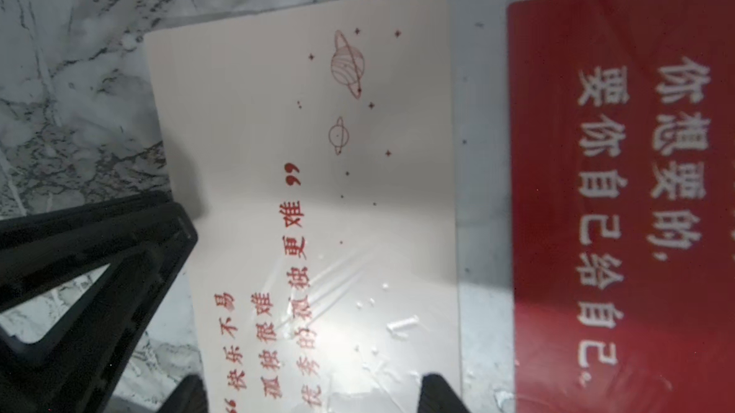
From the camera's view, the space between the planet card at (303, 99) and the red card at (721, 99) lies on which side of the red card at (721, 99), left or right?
Left
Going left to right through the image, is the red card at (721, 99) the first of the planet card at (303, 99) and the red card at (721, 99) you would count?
No
